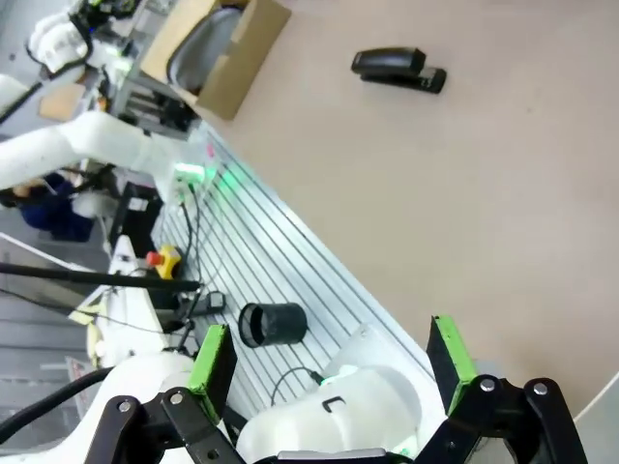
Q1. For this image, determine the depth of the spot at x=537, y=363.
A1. 26.0 cm

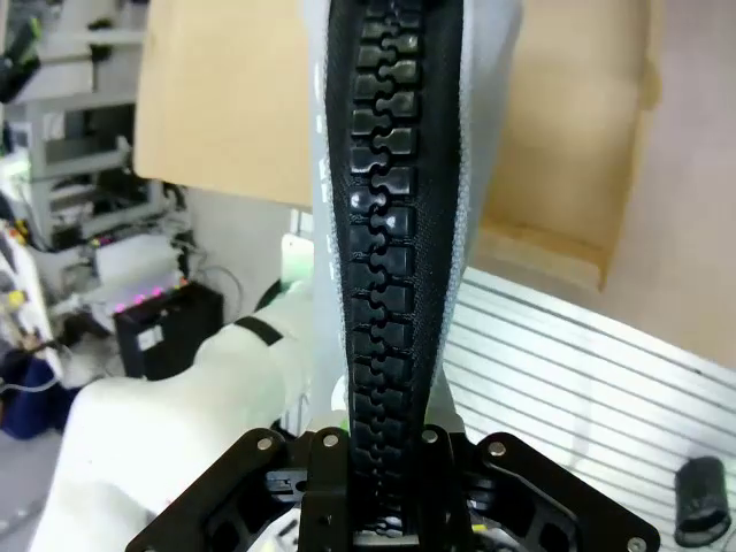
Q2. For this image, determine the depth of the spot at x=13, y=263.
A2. 156.0 cm

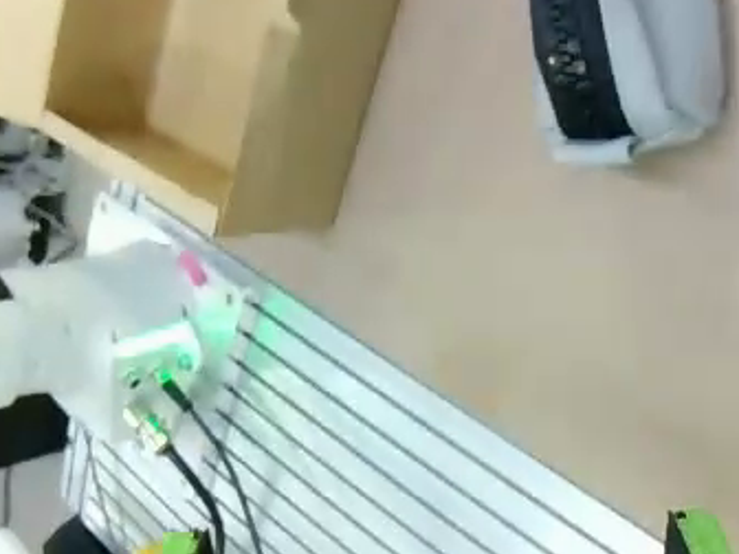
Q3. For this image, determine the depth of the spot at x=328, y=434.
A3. 65.5 cm

